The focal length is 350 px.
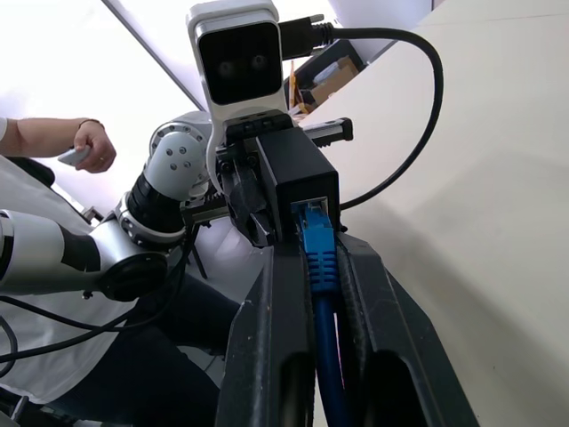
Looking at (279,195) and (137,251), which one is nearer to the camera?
(279,195)

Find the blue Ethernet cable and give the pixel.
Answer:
(318, 294)

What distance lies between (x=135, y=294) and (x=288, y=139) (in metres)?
0.279

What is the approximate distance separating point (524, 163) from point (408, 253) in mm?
106

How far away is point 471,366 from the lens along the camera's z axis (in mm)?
183

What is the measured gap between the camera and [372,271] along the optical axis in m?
0.073

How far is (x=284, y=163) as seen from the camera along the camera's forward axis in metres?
0.119

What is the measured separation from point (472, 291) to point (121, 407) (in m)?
0.583

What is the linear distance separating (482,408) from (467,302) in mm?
60

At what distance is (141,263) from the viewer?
12.96 inches

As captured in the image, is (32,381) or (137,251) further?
(32,381)

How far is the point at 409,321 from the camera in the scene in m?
0.065

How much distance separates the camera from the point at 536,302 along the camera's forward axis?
183mm

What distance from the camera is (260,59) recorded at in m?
0.161

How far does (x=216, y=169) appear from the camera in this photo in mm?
192

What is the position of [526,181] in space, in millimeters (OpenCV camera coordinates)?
(171, -22, 240)

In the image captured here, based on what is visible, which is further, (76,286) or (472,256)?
(76,286)

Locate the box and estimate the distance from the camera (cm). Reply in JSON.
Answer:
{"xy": [303, 188], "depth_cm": 10.9}

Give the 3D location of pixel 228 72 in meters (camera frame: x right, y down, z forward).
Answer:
(-0.024, -0.066, 0.162)
